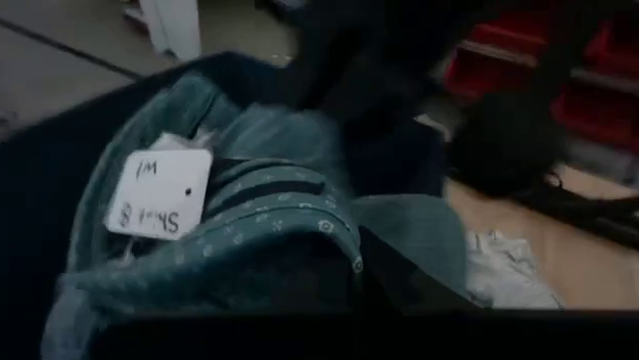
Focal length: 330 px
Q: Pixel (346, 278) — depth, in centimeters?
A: Close to 6.9 centimeters.
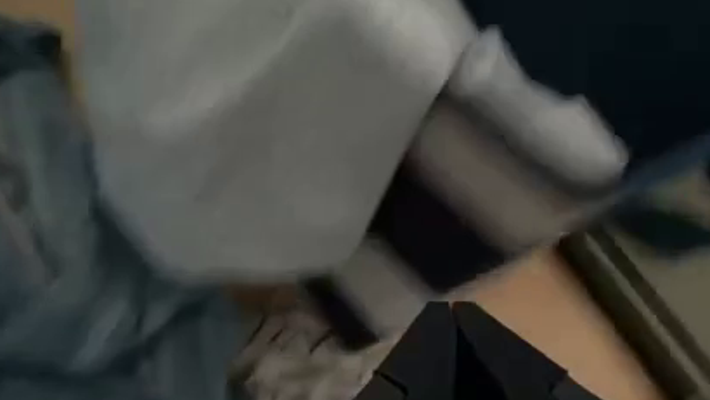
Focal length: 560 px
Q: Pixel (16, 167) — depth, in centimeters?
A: Close to 26.0 centimeters.
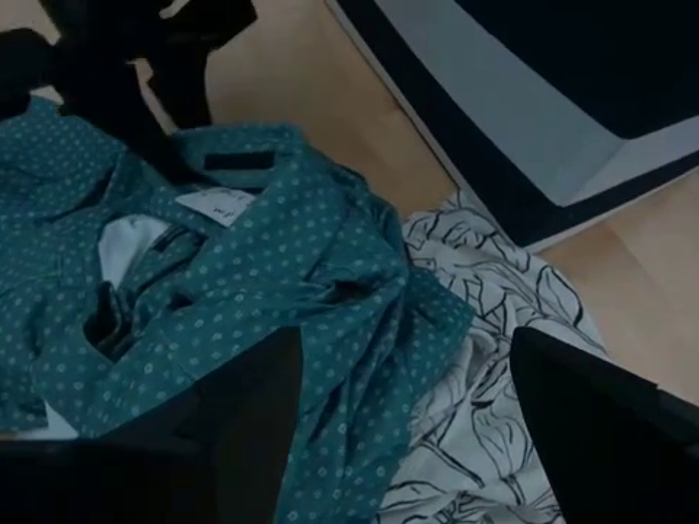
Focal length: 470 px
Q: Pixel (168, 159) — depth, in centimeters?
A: Close to 29.9 centimeters.
